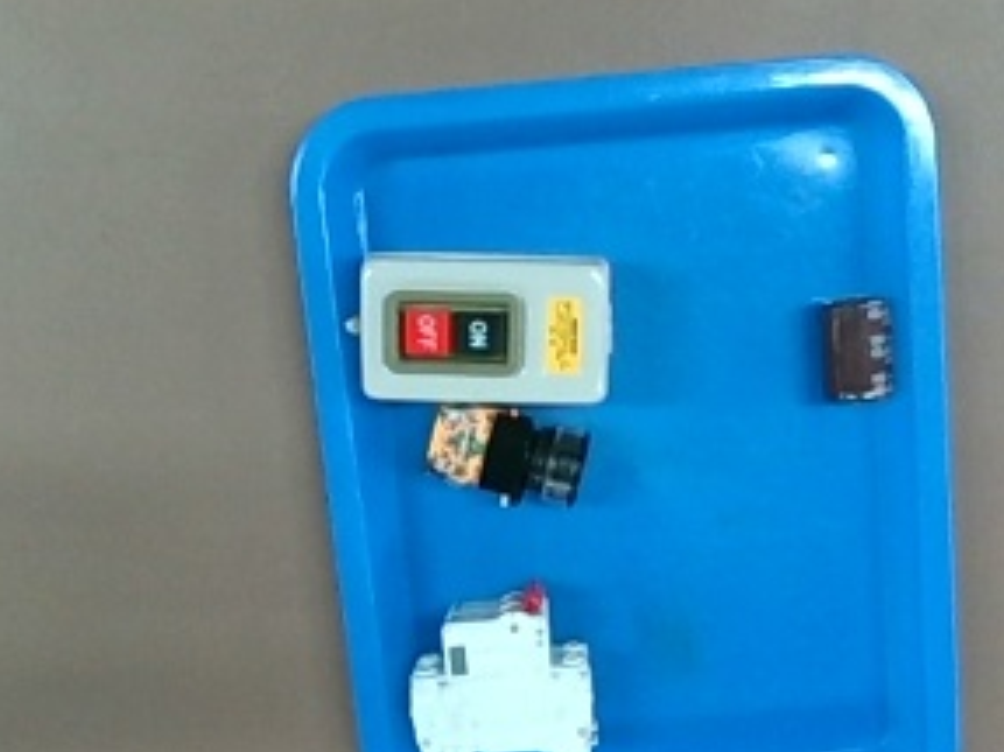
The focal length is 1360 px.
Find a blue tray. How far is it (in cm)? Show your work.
Pixel: (743, 561)
Opposite edges: (328, 488), (948, 432)
Size in the image = sqrt((948 - 328)^2 + (488 - 432)^2) = 623 px
True size: about 26.3 cm
Distance = focal length * true size / size in the image = 1360 * 26.3 / 623 = 57.4 cm
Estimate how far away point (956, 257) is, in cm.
58.7
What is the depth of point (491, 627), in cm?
58.1
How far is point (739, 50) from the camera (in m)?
0.57
